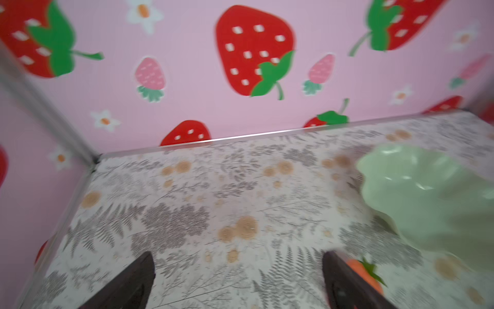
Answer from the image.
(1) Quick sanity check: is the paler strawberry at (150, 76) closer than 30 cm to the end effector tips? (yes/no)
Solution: No
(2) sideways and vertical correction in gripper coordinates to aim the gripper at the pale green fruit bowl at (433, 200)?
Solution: To center the pale green fruit bowl at (433, 200) on the tool axis, the gripper moves 37.5 cm right and 12.6 cm down.
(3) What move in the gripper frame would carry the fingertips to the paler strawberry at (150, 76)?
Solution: The fingertips will meet the paler strawberry at (150, 76) after a gripper-frame move of 17.6 cm left, 7.3 cm up and 31.6 cm forward.
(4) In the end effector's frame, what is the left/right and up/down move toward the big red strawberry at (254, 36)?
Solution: 3.1 cm right and 13.7 cm up, then it's aligned.
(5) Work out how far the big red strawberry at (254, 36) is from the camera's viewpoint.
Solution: About 33.1 cm.
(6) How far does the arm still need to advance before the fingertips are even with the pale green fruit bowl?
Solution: Roughly 20.0 cm.
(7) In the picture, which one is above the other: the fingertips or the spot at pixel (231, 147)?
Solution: In the picture, the spot at pixel (231, 147) is above the fingertips.
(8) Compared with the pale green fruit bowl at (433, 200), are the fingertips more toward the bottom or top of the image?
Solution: The fingertips are nearer the bottom of the image than the pale green fruit bowl at (433, 200).
